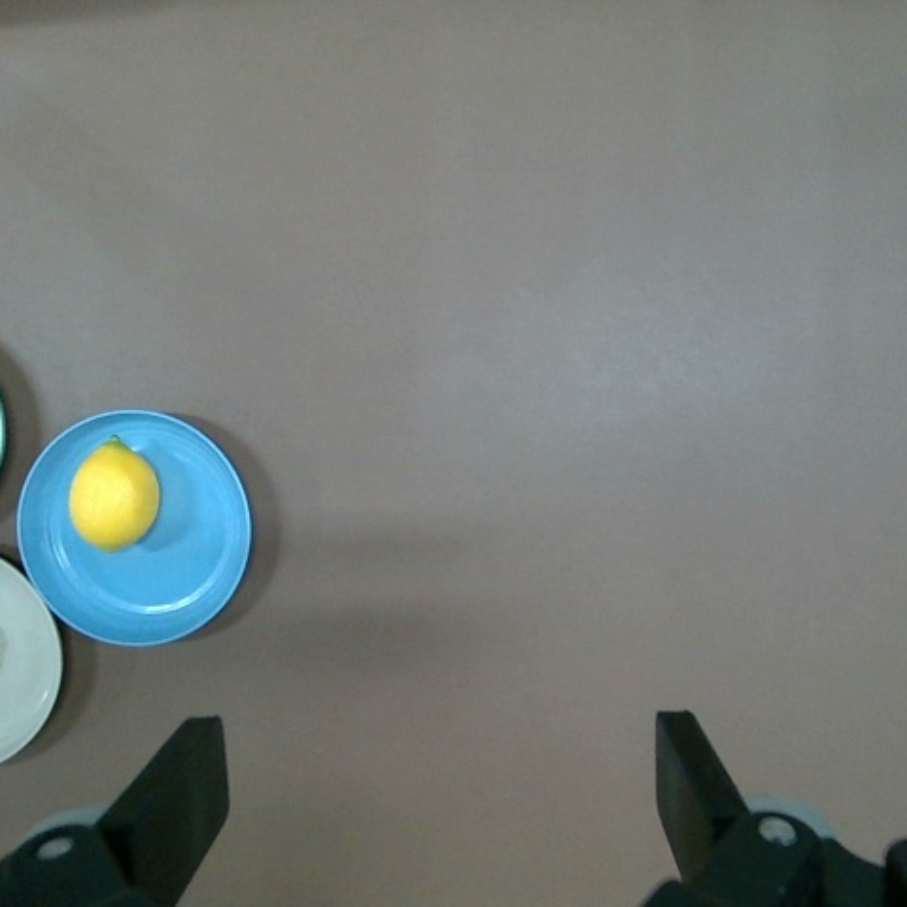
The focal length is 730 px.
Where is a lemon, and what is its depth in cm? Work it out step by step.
Location: (116, 486)
Edges: (78, 532), (147, 464)
Size in the image = sqrt((147 - 78)**2 + (532 - 464)**2) = 97 px
Real size ~ 7.3 cm
Distance = focal length * real size / size in the image = 730 * 7.3 / 97 = 54.9 cm
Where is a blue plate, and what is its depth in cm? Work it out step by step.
Location: (150, 594)
Edges: (134, 410), (134, 645)
Size in the image = 645 - 410 = 235 px
Real size ~ 19.8 cm
Distance = focal length * real size / size in the image = 730 * 19.8 / 235 = 61.5 cm
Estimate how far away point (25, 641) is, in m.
0.630
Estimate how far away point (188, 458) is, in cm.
62.0
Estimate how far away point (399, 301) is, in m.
0.618
